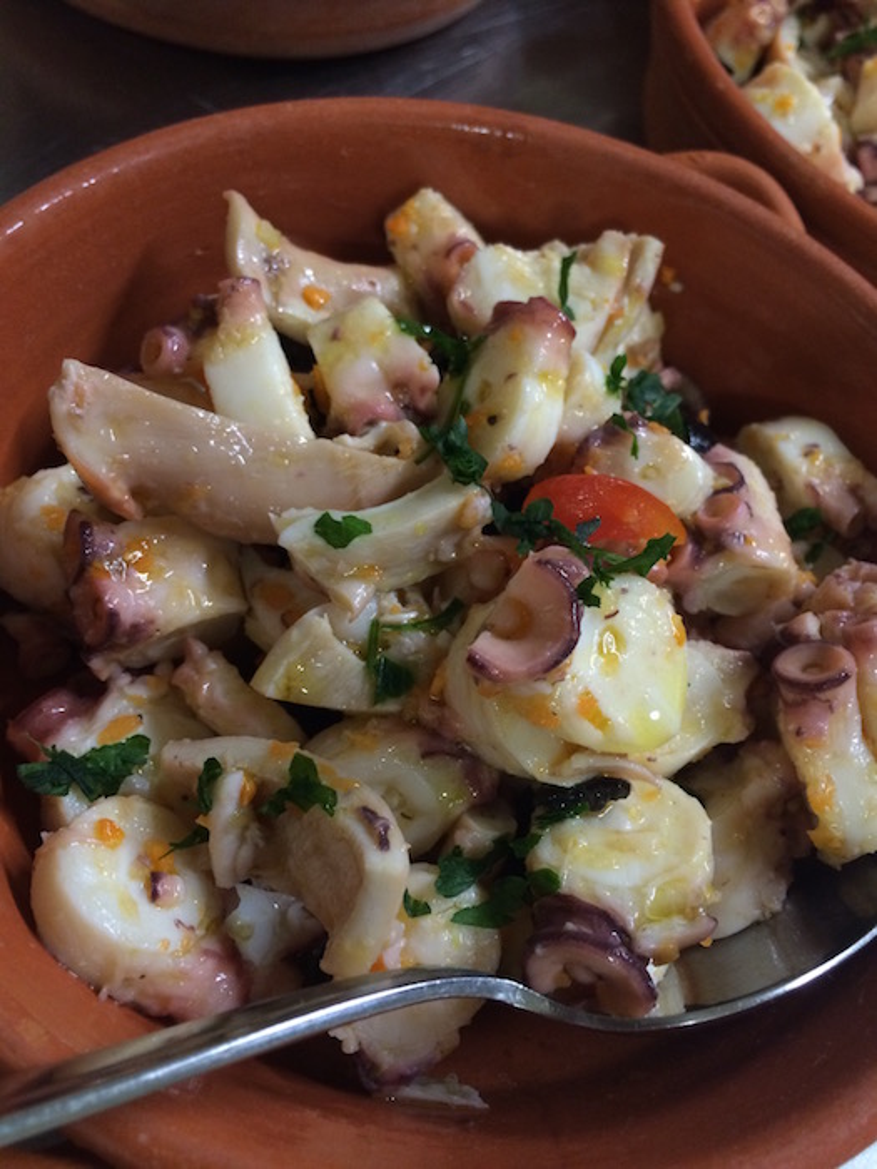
**Question:** Am I right that the surface at (x=767, y=256) is closer to the camera than the surface at (x=552, y=643), or not? Write 1 for yes and 0 for no.
**Answer:** 0

**Question:** Depth of the surface at (x=263, y=157) from the viewer (mm)? No need to be exact. Reply in plain English.
**Answer:** It's 284mm away.

**Question:** Need depth of the halved cherry tomato from the camera. In mm, please. No need to be exact. Reply in plain English.
**Answer:** Depth: 250mm.

**Question:** Please report the distance between the lens and the surface at (x=421, y=946). In mm, please. No need to be exact. Reply in plain English.
**Answer:** The camera is 233mm from the surface at (x=421, y=946).

**Question:** distance between the halved cherry tomato seen at (x=610, y=508) and the surface at (x=421, y=946) (mm)? No need to be exact. Reply in plain English.
**Answer:** I'd say 70mm.

**Question:** Calculate the distance from the surface at (x=552, y=643) to the surface at (x=767, y=256). In mm, please. No need to be exact. Reply in plain English.
**Answer:** About 102mm, straight-line.

